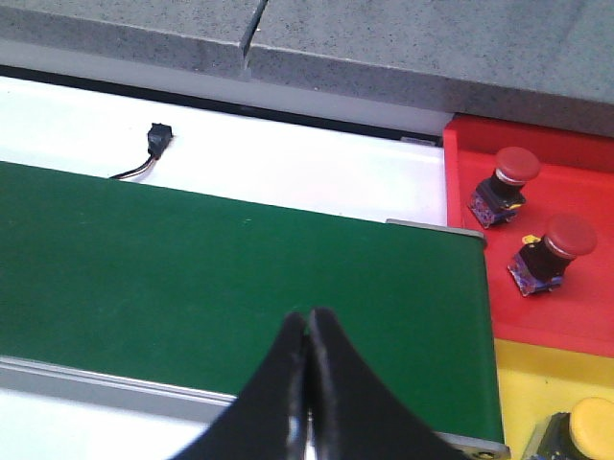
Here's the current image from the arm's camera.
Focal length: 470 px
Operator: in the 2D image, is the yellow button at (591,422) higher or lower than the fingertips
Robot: In the 2D image, the yellow button at (591,422) appears lower than the fingertips.
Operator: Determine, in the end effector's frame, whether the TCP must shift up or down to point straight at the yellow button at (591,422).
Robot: It's down in the gripper's frame.
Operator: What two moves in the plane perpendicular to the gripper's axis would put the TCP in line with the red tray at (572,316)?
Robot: The in-plane displacement from the gripper axis to the red tray at (572,316) amounts to 0.221 m right and 0.147 m down.
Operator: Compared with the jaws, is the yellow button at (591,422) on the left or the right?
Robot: Right.
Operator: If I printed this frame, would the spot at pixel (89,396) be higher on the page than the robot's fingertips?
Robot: No.
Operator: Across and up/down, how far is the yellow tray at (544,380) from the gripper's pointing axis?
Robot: It's 0.181 m right and 0.175 m down.
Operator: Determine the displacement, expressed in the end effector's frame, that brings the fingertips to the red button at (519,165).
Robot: Move the gripper 0.177 m right, 0.028 m down and 0.296 m forward.
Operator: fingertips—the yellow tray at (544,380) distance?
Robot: 0.324 m.
